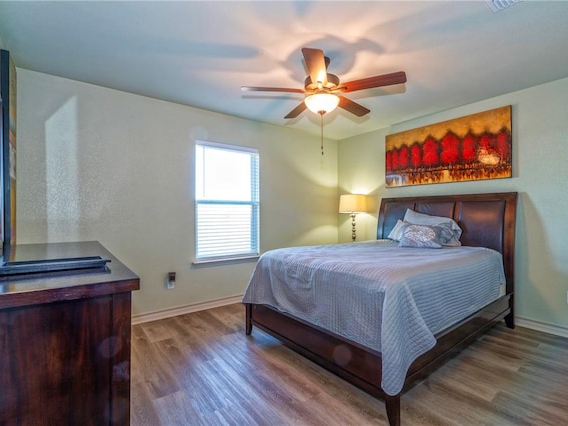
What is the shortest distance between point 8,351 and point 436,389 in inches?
87.8

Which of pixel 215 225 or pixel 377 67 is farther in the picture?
pixel 215 225

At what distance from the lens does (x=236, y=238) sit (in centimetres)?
403

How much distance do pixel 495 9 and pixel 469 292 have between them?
6.30 feet

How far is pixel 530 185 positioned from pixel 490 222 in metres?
0.52

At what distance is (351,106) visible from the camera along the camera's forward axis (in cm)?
261

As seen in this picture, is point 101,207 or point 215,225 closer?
point 101,207

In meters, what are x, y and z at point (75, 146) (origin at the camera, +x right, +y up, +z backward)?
(-1.98, 0.64, -2.98)

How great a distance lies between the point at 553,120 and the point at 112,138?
14.4 feet

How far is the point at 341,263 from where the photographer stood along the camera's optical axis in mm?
2138

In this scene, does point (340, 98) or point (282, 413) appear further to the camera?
point (340, 98)

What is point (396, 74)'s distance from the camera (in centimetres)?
202

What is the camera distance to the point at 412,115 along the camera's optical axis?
3806 millimetres

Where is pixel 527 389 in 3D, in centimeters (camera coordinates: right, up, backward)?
(161, -116, -193)

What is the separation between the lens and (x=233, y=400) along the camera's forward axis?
6.33ft

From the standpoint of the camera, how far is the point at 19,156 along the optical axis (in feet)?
8.93

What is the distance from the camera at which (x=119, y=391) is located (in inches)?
41.8

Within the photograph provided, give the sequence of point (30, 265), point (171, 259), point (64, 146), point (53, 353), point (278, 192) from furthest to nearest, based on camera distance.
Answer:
point (278, 192), point (171, 259), point (64, 146), point (30, 265), point (53, 353)

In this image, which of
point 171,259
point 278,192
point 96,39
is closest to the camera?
point 96,39

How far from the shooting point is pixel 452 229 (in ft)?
10.6

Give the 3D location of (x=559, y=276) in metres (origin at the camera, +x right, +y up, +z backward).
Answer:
(2.64, -0.61, -2.78)

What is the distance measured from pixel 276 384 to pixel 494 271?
85.2 inches

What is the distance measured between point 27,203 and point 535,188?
4791 mm
